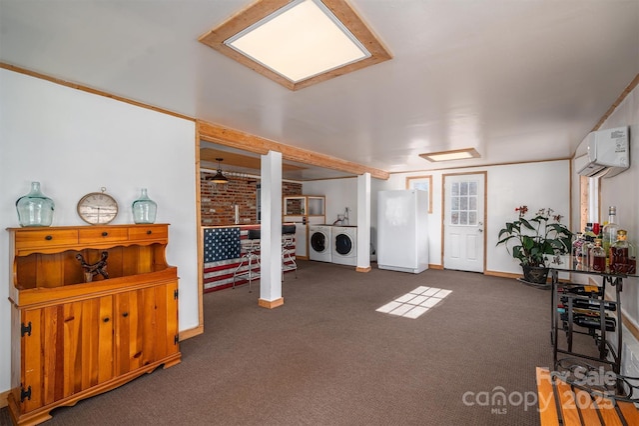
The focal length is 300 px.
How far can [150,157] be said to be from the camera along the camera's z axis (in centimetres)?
268

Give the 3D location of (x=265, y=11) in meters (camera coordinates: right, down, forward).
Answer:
(-0.25, -0.93, 1.38)

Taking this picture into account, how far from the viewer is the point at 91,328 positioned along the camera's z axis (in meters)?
2.02

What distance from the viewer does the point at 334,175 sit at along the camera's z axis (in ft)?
25.4

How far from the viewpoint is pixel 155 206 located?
258cm

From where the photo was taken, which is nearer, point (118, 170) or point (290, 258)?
point (118, 170)

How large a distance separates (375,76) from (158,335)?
254 centimetres

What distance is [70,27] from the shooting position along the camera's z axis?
1514 mm

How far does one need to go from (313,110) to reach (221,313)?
2.64 meters

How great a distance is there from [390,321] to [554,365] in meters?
1.49

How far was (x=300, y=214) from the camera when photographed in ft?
26.9

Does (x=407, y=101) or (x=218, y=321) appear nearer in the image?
(x=407, y=101)

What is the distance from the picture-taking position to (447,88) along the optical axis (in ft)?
7.36

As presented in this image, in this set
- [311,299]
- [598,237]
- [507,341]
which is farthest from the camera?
[311,299]

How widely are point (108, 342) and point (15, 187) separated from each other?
119cm

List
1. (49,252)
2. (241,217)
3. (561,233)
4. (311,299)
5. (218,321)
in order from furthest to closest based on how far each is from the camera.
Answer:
(241,217) > (561,233) > (311,299) > (218,321) > (49,252)

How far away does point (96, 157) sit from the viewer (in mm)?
2342

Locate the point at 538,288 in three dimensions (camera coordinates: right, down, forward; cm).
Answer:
(354, 122, 484)

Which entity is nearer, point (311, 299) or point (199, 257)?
point (199, 257)

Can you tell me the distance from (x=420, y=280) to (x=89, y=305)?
481 cm

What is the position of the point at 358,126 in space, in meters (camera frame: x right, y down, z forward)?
(0.43, -0.94, 3.26)

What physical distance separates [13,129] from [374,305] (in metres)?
3.85

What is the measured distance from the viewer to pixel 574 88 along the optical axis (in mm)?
2250
